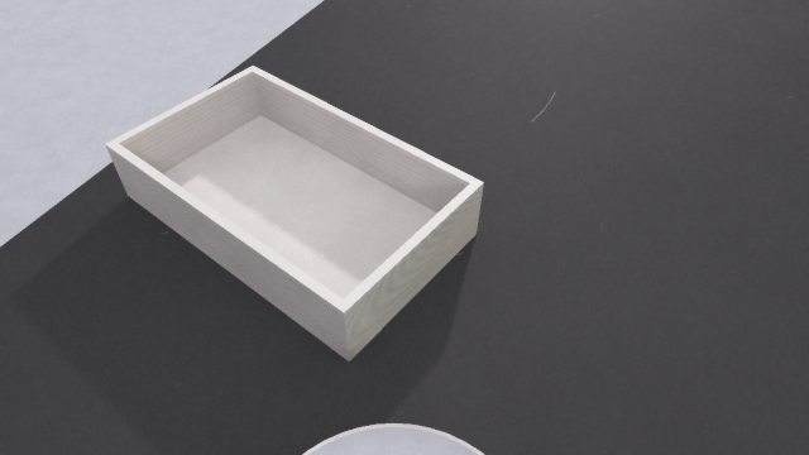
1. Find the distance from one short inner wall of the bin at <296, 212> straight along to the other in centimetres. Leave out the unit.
16.0
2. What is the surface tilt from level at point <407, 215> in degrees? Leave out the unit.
0
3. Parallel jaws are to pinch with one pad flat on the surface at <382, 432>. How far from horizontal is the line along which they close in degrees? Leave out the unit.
5
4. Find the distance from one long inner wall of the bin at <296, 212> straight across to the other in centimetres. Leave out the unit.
9.1
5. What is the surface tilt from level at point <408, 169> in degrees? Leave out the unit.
90
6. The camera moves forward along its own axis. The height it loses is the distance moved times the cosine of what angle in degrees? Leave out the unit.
44
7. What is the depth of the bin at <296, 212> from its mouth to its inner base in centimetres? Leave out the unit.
3.2
